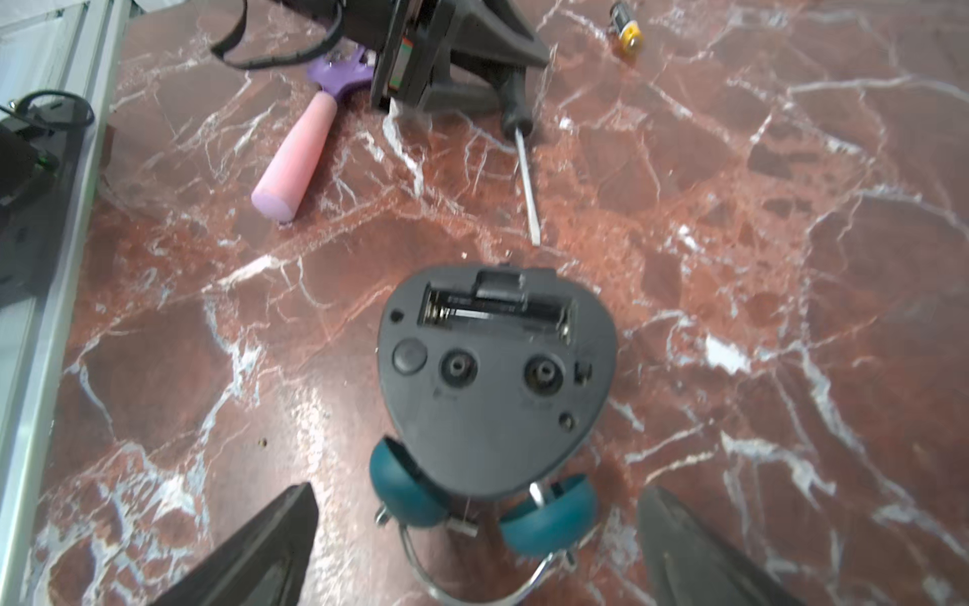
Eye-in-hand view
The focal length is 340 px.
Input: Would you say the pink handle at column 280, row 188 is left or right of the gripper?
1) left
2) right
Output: 1
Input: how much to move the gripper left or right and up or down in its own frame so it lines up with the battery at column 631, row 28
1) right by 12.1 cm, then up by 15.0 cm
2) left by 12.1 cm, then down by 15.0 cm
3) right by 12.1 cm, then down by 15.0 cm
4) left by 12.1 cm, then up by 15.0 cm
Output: 1
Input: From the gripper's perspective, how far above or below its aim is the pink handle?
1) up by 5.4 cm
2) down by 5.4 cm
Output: 1
